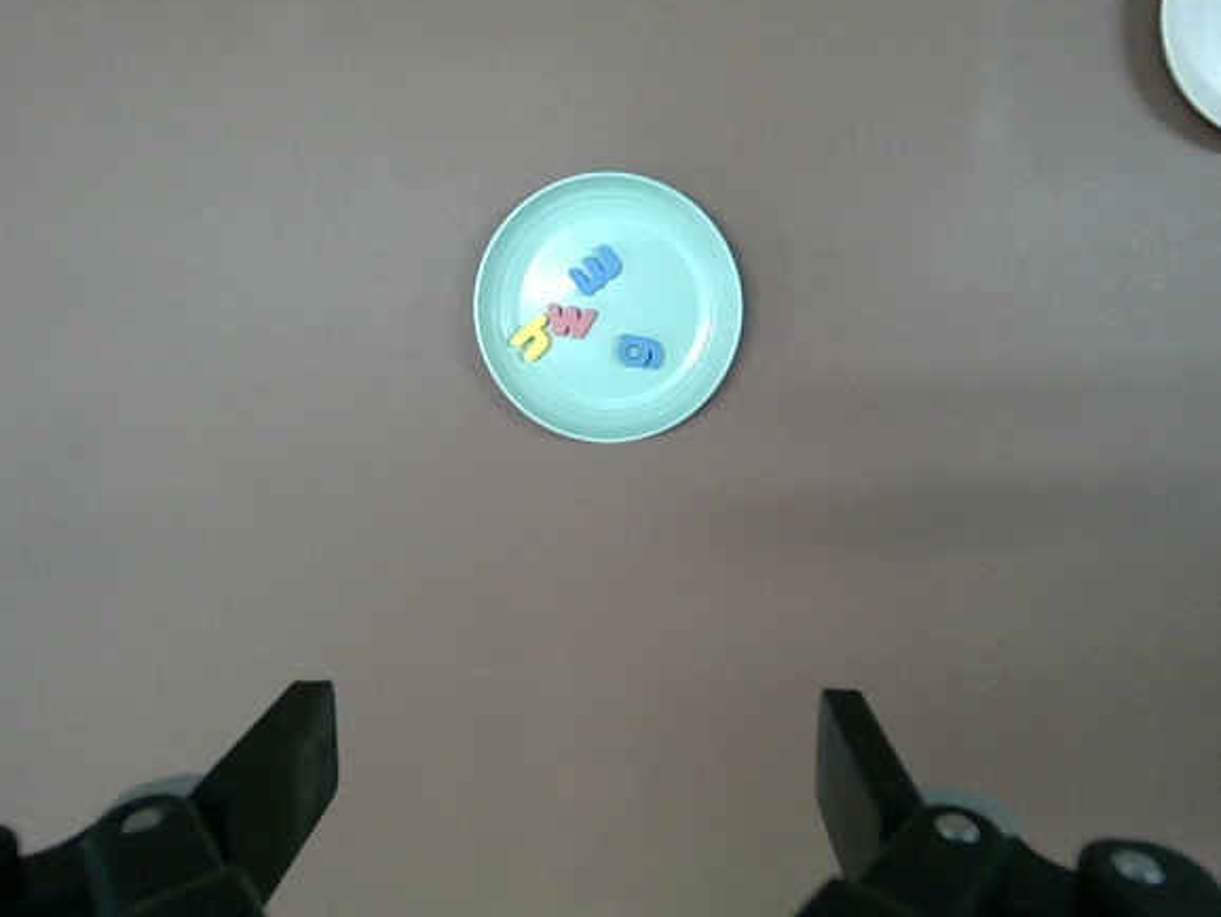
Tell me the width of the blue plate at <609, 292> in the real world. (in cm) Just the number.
19.8
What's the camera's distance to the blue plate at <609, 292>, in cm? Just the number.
62.5
